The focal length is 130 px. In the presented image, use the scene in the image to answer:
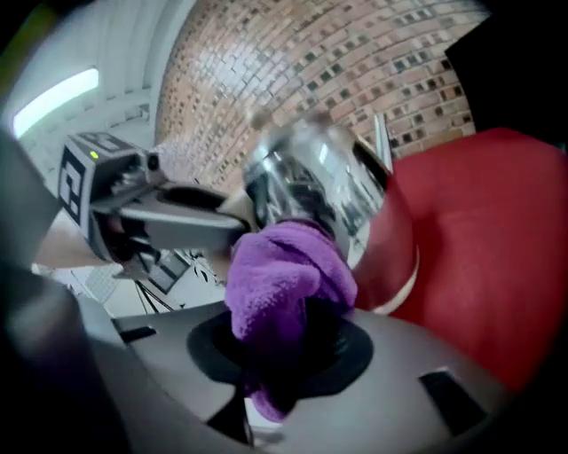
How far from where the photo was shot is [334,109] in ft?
1.586

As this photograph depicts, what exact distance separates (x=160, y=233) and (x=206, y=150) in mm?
1286

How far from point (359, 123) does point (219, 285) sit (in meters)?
2.433

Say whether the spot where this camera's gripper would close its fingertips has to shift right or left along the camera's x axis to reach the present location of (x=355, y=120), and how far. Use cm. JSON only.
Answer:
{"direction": "right", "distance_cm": 33.3}

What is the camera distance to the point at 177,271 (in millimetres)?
4223

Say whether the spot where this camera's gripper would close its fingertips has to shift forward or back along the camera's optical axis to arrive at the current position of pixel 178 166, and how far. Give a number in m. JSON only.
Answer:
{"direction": "forward", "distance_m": 1.257}

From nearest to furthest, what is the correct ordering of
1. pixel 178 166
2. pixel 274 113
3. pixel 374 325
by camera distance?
pixel 374 325 < pixel 274 113 < pixel 178 166

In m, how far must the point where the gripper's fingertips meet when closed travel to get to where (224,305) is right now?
0.045

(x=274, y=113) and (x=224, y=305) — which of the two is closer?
(x=224, y=305)

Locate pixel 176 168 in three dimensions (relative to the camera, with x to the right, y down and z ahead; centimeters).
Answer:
(-144.7, -75.7, 143.1)

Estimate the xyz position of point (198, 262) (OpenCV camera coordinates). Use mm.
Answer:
(-1277, 564, 1760)

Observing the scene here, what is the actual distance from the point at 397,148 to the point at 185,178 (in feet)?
6.808

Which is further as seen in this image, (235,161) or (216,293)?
(216,293)

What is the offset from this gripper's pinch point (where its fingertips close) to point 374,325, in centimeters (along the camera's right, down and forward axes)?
(5.3, -0.2, -5.6)

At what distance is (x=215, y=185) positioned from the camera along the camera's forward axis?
127.5 cm

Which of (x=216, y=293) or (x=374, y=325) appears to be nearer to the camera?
(x=374, y=325)

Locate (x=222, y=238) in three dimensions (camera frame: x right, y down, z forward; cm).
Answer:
(-5.0, 1.1, 10.3)

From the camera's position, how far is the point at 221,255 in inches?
4.36

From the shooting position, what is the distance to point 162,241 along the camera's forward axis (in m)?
0.085

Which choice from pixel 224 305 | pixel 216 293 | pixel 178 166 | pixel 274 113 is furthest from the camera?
pixel 216 293

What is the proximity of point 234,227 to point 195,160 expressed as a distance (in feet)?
4.981

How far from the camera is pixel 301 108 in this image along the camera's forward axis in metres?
0.541

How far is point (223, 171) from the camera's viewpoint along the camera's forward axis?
1.088 metres

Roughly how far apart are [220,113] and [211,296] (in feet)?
7.873

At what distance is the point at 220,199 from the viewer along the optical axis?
14.3 cm

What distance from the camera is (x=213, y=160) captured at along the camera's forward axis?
3.457ft

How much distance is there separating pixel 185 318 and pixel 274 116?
2.833 ft
